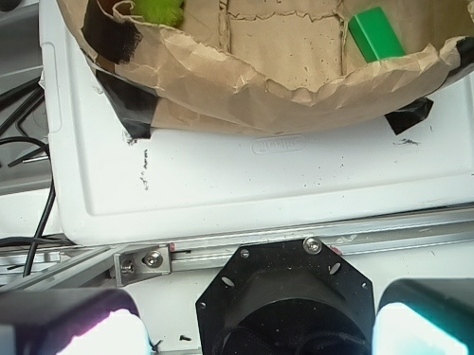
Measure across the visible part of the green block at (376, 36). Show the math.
Actual size ≈ 3.4 cm
Opposite edges: (358, 46), (391, 29)
Apparent size = √((391 − 358)² + (46 − 29)²) = 37 px
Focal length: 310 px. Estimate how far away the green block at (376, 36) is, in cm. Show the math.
Distance = focal length × actual size ÷ apparent size = 310 × 3.4 ÷ 37 = 28.5 cm
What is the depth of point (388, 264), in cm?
29.0
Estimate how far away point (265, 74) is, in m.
0.290
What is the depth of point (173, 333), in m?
0.297
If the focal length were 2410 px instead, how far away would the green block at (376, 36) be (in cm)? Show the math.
Distance = focal length × actual size ÷ apparent size = 2410 × 3.4 ÷ 37 = 221.5 cm
